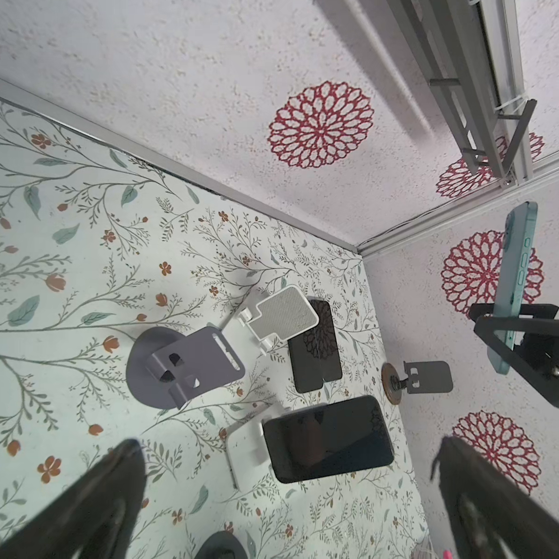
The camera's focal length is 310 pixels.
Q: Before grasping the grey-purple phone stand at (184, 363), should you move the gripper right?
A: No
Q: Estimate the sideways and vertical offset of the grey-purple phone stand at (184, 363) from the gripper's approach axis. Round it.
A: 4 inches left; 5 inches down
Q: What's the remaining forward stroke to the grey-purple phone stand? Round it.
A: 7 inches
